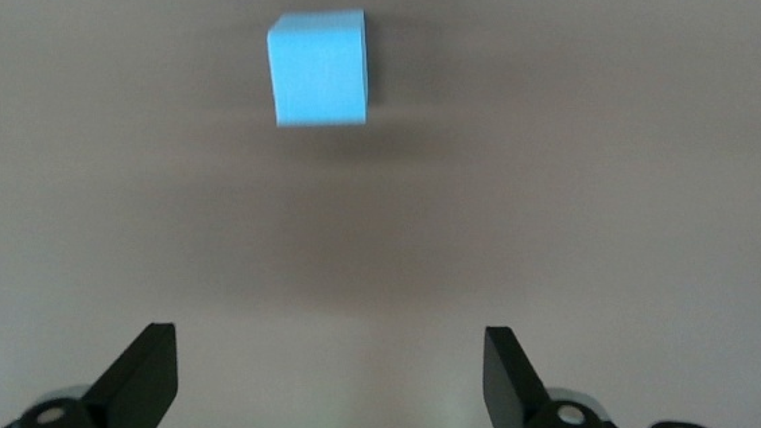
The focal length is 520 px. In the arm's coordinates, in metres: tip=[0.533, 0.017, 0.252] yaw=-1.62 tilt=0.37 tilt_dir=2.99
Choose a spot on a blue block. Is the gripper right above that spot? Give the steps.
Blue block: at (317, 51)
Where the gripper would land: (360, 98)
Error right in the picture ≈ -0.027 m
Error up in the picture ≈ 0.032 m
Picture right, in the arm's axes = (cos(yaw), sin(yaw)) = (cos(-1.62), sin(-1.62)) = (-0.049, -0.999)
Picture up, in the arm's axes = (-sin(yaw), cos(yaw)) = (0.999, -0.049)
Move = error right × picture right + error up × picture up = -0.027 × (-0.049, -0.999) + 0.032 × (0.999, -0.049) = (0.033, 0.025) m
Goal = tip + move = (0.533, 0.017) + (0.033, 0.025) = (0.566, 0.042) m
Distance to move = √(0.033² + 0.025²) = 0.041 m
Lined up (within 0.02 m)? 0.041 ≥ 0.02, so no
